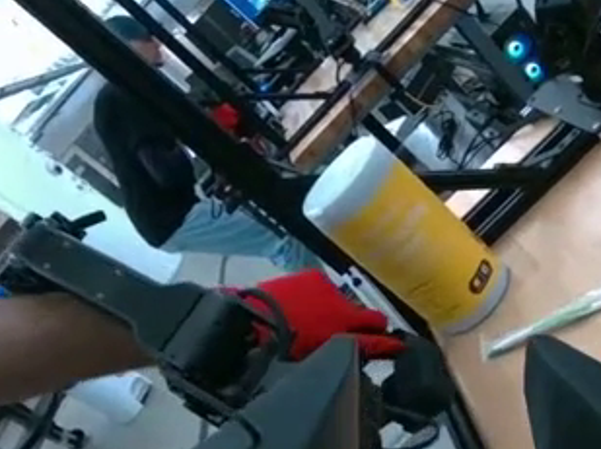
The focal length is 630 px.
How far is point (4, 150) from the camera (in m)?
5.351
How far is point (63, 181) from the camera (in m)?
5.570
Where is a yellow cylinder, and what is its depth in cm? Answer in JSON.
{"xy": [368, 205], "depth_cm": 60.7}
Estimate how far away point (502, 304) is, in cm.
67.1
